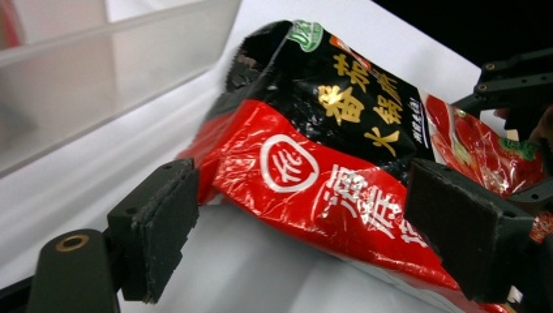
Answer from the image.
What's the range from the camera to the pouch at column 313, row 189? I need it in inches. 4 in
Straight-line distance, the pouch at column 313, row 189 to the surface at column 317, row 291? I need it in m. 0.05 m
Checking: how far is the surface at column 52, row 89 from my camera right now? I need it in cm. 9 cm
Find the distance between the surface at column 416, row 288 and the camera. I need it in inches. 5 in
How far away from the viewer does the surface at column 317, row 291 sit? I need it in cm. 12 cm
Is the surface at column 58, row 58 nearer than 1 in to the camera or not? no
